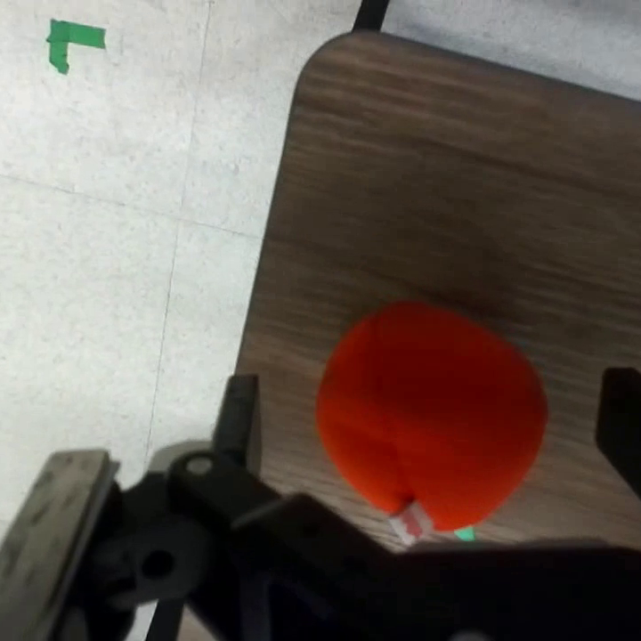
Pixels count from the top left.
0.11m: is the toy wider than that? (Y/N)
N

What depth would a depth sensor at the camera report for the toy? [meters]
0.138

